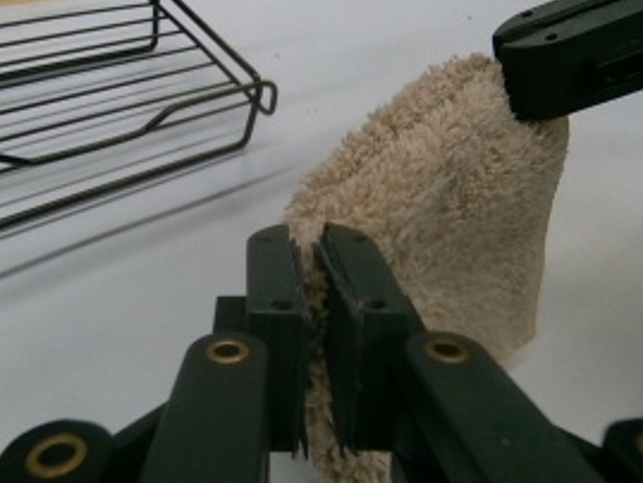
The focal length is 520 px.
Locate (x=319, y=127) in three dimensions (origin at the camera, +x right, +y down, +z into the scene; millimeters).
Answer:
(-3, -70, 322)

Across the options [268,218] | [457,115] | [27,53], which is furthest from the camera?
[27,53]

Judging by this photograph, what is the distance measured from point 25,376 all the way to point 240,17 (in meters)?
0.30

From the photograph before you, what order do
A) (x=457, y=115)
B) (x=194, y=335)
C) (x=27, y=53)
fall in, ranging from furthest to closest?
(x=27, y=53)
(x=194, y=335)
(x=457, y=115)

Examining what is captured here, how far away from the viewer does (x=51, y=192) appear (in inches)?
9.25

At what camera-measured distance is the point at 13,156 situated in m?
0.24

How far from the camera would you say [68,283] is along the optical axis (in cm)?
20.7

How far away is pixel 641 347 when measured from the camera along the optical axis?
10.74 inches

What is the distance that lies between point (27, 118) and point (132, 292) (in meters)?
0.13

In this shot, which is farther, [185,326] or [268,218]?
[268,218]

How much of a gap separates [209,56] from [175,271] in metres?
0.17

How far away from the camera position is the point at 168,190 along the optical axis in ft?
0.84

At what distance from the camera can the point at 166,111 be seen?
0.912ft

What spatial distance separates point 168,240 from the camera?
9.29 inches

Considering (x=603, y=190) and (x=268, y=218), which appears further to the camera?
(x=603, y=190)

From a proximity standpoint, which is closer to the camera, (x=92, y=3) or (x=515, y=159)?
(x=515, y=159)

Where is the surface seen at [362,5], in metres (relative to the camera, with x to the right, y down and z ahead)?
(0.033, -0.201, 0.448)

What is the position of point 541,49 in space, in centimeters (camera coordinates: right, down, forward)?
(5.6, -4.9, 14.1)

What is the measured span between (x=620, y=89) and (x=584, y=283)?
168 mm

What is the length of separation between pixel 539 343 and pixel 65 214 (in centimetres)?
22.9

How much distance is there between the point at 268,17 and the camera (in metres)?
0.40

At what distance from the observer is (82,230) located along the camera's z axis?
8.88 inches

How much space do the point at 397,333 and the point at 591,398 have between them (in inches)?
8.30
